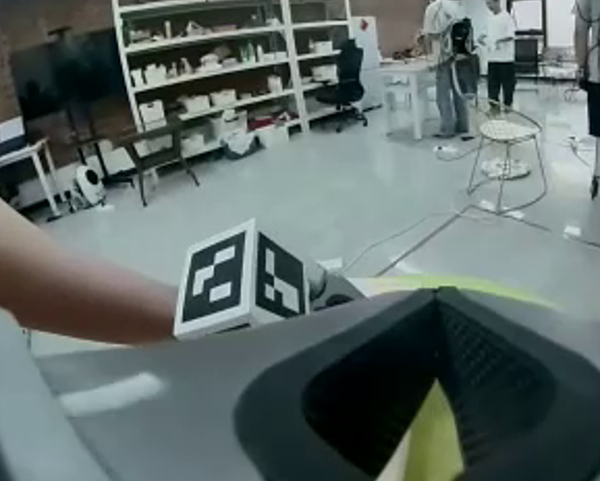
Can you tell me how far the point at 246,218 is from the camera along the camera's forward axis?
2.43m

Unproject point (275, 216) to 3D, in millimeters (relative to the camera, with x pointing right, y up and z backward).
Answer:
(-175, 164, -2351)

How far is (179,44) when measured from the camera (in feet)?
10.40

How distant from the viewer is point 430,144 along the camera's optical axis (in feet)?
8.96

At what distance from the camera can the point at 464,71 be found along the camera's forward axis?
7.362 feet

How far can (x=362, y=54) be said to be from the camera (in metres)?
3.47

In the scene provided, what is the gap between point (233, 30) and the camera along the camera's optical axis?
318.9 cm

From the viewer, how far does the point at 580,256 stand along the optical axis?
1132mm

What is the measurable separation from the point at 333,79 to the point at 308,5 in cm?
115.8

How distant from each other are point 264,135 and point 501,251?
9.985ft

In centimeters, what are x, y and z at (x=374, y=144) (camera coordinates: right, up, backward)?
(72.4, 96.9, -308.3)

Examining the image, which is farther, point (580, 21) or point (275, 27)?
point (275, 27)

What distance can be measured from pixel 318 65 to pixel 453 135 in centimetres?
233.4

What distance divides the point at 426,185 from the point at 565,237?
42.32 inches

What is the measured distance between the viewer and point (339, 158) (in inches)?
117.32

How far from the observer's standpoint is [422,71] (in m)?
2.49

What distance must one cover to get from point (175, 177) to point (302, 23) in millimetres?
2324

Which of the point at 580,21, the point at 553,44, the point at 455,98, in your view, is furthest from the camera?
the point at 553,44

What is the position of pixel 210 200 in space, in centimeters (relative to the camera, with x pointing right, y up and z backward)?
(-76.1, 31.7, -285.4)

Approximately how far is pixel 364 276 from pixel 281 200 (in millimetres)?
1144

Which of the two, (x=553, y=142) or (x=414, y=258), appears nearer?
(x=414, y=258)

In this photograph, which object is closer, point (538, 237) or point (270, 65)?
point (538, 237)

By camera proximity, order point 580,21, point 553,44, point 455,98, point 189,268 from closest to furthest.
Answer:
point 189,268
point 580,21
point 455,98
point 553,44
